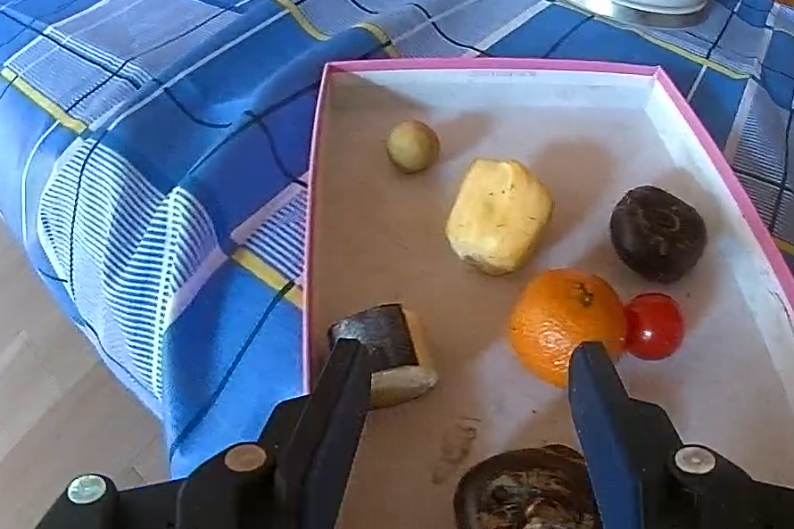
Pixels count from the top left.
Measured from the camera, the dark wrinkled fruit at x=527, y=523 is 0.132 m away.
The real-world width of the yellow chunk at x=498, y=217 is close to 0.036 m.
The camera sees the yellow chunk at x=498, y=217 at a depth of 0.211 m.
